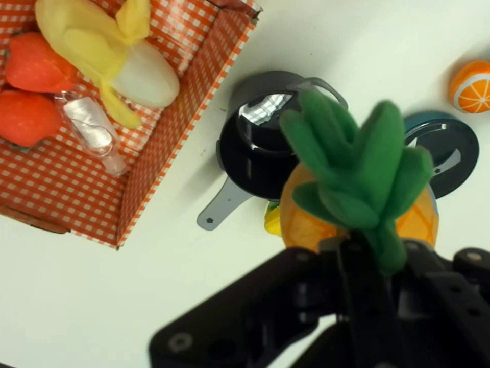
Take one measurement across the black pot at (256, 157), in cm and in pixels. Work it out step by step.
Physical span: about 18.8 cm
Edges: (198, 224), (305, 77)
Apparent span = sqrt((305 - 198)^2 + (224 - 77)^2) = 182 px
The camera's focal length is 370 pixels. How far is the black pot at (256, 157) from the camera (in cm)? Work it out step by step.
Depth = focal length * physical span / apparent span = 370 * 18.8 / 182 = 38.2 cm
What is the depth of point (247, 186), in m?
0.371
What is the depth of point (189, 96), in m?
0.331
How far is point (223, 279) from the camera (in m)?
0.546
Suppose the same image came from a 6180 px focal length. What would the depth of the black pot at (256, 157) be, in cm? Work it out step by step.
Depth = focal length * physical span / apparent span = 6180 * 18.8 / 182 = 638.4 cm
